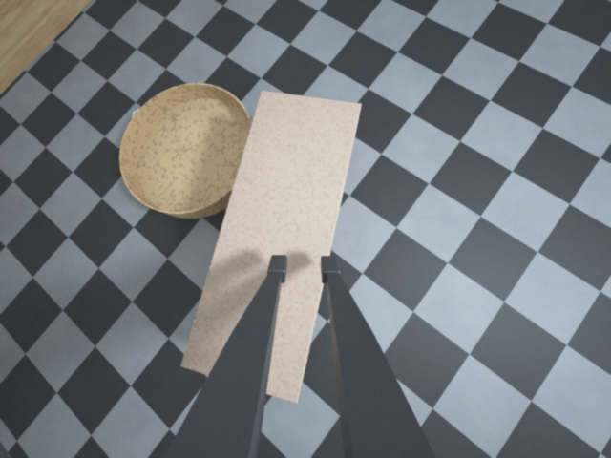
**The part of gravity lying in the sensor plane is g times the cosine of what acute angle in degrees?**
~78 degrees.

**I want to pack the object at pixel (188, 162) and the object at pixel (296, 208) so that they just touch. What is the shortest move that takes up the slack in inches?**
~0.6 in.

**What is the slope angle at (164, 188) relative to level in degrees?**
~0 degrees.

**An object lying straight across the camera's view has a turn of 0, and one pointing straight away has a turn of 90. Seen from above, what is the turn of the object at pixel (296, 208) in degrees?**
~77 degrees.

